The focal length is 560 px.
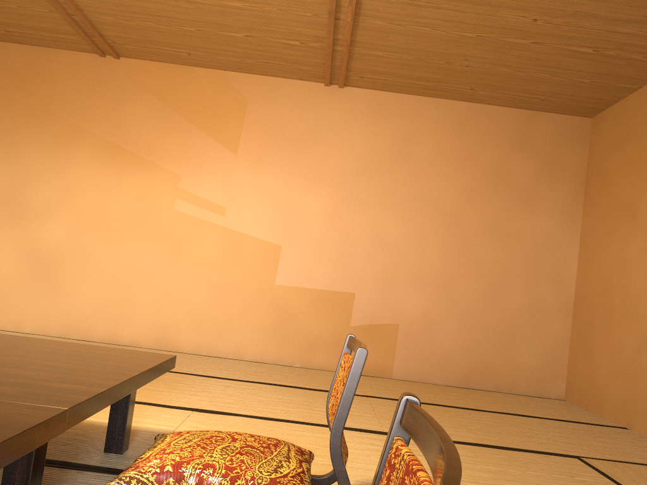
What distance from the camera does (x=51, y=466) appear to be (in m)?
1.85

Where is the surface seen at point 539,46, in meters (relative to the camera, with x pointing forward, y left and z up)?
(3.79, -1.46, 1.40)

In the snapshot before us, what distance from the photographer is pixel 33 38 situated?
15.7 feet

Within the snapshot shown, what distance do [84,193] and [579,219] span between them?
171 inches

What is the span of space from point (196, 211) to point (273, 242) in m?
0.73

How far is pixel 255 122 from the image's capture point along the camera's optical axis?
4.94 m

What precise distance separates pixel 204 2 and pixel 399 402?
3590 mm

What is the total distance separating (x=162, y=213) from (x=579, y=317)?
3691 mm

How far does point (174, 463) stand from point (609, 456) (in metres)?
2.44

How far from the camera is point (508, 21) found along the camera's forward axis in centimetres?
351

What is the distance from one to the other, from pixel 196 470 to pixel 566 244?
13.9 ft

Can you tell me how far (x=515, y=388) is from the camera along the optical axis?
4.84m

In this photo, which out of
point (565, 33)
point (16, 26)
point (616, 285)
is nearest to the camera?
point (565, 33)

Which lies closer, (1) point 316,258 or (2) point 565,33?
(2) point 565,33

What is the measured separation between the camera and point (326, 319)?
485 cm

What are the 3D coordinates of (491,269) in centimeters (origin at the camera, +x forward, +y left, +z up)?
(490, -147, -14)

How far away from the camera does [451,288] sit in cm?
488

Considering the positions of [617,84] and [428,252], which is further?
[428,252]

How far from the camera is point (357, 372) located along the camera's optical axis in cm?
155

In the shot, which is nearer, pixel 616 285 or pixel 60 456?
pixel 60 456

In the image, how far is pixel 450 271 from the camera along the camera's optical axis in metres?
4.89

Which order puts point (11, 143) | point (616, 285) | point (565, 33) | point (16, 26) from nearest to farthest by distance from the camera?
point (565, 33), point (616, 285), point (16, 26), point (11, 143)

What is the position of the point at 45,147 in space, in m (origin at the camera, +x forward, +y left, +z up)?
(4.90, 2.43, 0.93)
